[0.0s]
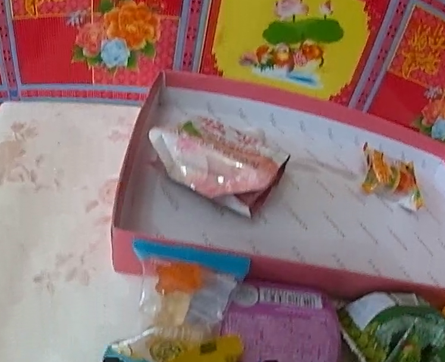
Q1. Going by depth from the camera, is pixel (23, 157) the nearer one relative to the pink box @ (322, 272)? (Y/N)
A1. N

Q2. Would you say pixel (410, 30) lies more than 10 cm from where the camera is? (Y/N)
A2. Y

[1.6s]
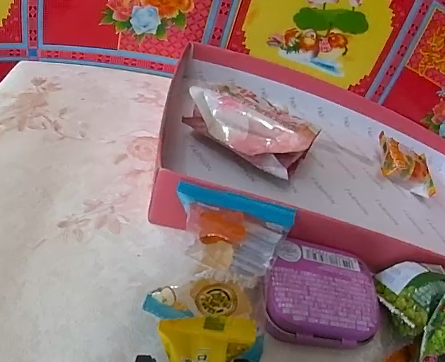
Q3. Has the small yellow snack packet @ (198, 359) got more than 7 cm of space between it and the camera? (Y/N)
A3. Y

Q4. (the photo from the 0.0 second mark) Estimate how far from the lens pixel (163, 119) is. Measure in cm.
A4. about 28.1 cm

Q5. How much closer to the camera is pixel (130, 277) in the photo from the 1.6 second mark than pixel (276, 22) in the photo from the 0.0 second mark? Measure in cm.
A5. 11.3 cm

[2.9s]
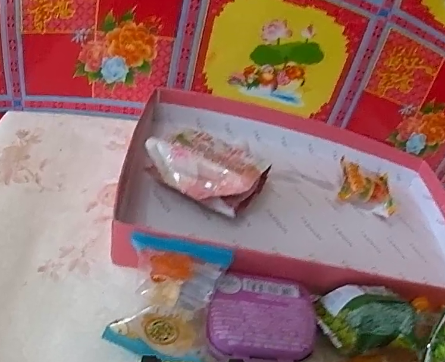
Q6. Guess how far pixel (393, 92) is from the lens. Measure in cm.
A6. about 31.2 cm

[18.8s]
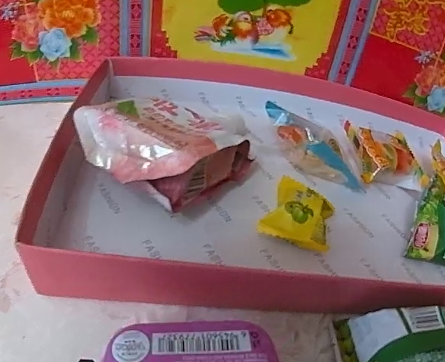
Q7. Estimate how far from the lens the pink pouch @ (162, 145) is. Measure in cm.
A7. about 14.6 cm

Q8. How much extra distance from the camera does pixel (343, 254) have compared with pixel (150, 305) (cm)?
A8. about 3.8 cm

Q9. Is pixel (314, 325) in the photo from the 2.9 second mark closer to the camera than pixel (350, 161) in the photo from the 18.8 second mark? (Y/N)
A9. Y

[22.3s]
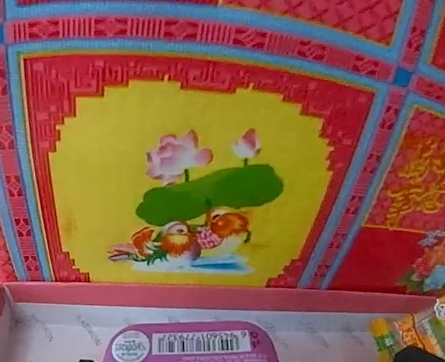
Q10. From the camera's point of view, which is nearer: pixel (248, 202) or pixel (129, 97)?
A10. pixel (129, 97)

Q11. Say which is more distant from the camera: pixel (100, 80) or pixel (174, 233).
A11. pixel (174, 233)

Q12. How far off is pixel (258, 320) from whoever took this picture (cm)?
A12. about 19.3 cm

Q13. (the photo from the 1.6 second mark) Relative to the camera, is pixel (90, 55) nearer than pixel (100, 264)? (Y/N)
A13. N

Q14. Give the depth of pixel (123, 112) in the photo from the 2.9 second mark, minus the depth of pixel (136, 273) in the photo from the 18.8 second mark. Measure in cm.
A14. 20.2 cm

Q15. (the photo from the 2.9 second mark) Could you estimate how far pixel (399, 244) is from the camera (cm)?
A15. about 27.5 cm

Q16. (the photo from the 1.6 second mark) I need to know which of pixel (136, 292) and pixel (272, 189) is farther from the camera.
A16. pixel (272, 189)

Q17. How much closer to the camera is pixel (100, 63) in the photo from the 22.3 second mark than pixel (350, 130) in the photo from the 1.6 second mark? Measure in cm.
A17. 20.2 cm

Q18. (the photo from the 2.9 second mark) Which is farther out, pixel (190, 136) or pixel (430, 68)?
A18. pixel (430, 68)

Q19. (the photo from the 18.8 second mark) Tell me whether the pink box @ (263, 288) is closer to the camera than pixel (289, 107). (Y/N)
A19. Y

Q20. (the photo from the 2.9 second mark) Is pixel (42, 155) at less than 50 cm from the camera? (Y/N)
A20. Y

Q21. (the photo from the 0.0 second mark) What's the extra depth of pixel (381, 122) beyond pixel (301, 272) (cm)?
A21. about 14.2 cm

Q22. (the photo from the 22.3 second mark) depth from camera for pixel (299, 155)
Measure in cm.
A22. about 14.5 cm

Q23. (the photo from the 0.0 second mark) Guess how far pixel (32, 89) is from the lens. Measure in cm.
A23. about 28.1 cm

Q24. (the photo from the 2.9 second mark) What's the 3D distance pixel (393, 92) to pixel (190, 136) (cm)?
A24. about 20.1 cm

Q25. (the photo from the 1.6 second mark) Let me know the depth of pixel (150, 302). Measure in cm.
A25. about 12.7 cm

